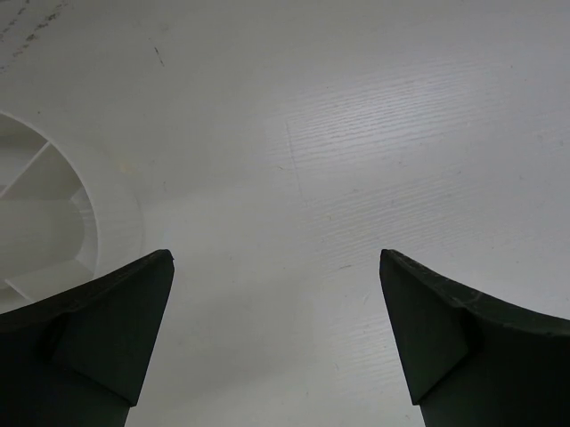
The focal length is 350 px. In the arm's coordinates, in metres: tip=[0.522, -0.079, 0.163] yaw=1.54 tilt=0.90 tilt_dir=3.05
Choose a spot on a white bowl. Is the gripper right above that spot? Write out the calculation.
White bowl: pixel (53, 213)
Going straight down, the gripper lands at: (269, 238)
Gap right in the image ≈ -0.142 m
Gap up in the image ≈ 0.021 m
Image right, in the arm's axes = (cos(yaw), sin(yaw)) = (cos(1.54), sin(1.54)) = (0.031, 1.000)
Image up, in the arm's axes = (-sin(yaw), cos(yaw)) = (-1.000, 0.031)
Move = gap right × image right + gap up × image up = -0.142 × (0.031, 1.000) + 0.021 × (-1.000, 0.031) = (-0.025, -0.141) m
Goal = tip + move = (0.522, -0.079) + (-0.025, -0.141) = (0.497, -0.220) m
Length of the move = √((-0.025)² + (-0.141)²) = 0.143 m
Lined up (within 0.02 m)? 0.143 ≥ 0.02, so no
